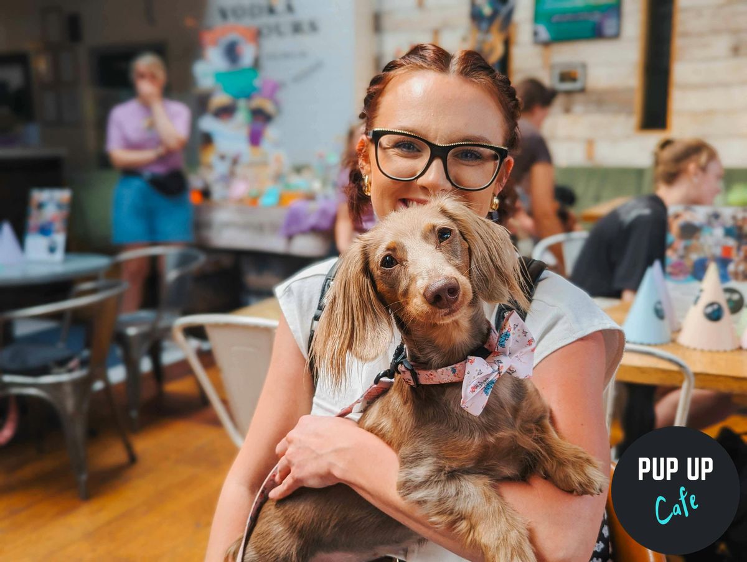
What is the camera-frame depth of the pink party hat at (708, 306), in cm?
182.9
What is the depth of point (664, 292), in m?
1.916
